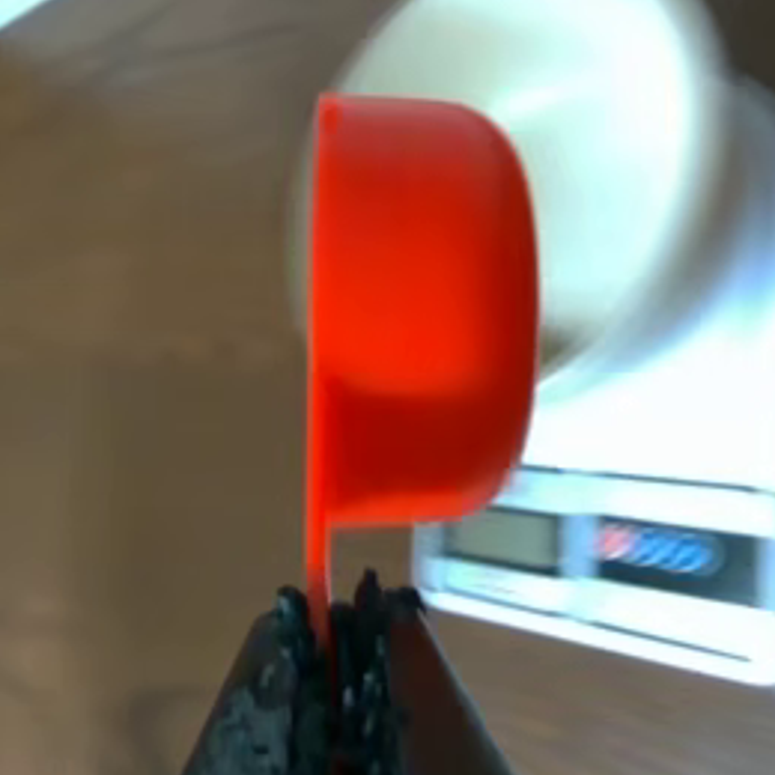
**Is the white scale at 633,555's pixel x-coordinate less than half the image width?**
No

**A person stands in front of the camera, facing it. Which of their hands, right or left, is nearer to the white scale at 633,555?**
Left

